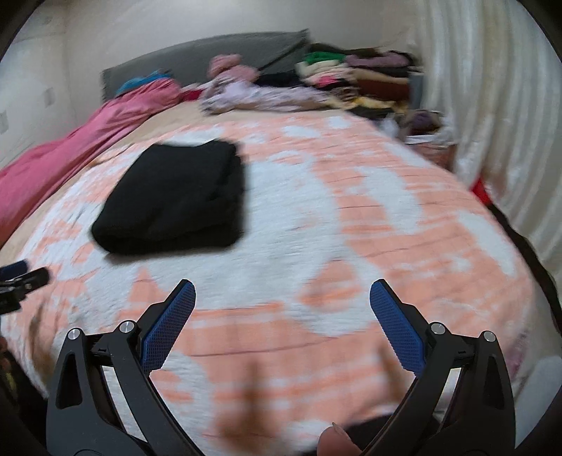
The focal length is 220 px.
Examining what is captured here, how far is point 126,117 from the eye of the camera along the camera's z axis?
842 mm

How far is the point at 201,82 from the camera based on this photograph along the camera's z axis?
1583 mm

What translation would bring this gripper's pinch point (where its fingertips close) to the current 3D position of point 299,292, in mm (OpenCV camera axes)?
(16, 25, 58)

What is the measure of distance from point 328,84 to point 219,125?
1162mm

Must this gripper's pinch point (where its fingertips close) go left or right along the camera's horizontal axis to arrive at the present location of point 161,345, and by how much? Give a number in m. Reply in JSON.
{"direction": "left", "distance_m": 0.048}

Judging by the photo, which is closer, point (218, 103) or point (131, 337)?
point (131, 337)

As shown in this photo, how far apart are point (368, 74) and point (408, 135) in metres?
0.617

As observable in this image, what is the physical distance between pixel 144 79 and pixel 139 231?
2.092m

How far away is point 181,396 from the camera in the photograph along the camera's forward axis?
116 millimetres

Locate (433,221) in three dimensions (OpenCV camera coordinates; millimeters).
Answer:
(225, -3, 261)

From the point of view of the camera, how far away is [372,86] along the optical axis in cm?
134.1

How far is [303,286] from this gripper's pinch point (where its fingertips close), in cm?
6.8

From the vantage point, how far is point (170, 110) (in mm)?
1186

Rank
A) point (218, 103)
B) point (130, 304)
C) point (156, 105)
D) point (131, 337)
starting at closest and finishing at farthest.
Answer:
point (131, 337), point (130, 304), point (218, 103), point (156, 105)

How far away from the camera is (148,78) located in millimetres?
1374

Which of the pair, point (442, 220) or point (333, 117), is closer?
point (442, 220)

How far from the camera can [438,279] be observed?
18.8 cm

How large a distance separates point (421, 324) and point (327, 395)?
0.106m

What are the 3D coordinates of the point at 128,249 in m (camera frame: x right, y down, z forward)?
(-0.184, 0.031, 0.214)

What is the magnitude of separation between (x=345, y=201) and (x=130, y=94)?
1.657 m

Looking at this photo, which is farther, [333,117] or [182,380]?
[333,117]

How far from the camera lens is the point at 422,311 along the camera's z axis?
0.163 metres

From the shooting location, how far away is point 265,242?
23.0cm

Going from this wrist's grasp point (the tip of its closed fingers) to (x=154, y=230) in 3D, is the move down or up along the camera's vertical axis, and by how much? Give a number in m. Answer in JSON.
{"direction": "up", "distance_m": 0.030}

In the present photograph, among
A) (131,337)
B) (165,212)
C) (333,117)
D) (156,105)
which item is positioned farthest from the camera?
(156,105)

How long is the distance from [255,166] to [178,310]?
333 millimetres

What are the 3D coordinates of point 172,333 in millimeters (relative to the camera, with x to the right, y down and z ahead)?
(-47, 48, 77)
